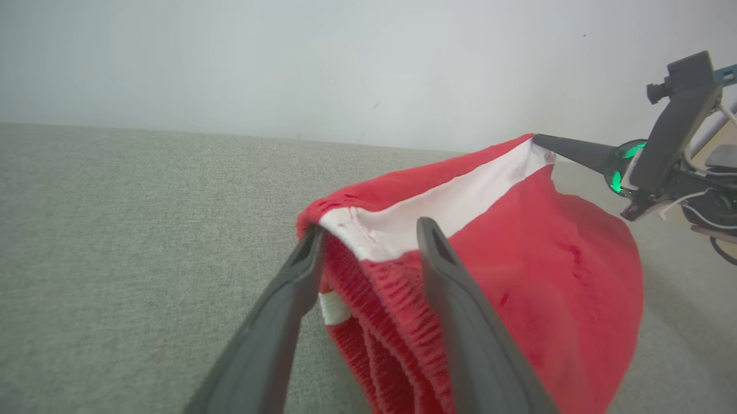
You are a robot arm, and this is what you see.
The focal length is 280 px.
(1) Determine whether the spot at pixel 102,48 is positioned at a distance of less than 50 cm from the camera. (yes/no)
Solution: Yes
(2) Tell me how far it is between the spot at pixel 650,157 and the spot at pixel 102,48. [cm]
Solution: 55.7
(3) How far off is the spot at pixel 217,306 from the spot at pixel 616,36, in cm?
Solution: 80.2
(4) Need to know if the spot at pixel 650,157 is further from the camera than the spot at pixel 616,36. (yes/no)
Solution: No
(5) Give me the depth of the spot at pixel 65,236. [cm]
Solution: 14.1
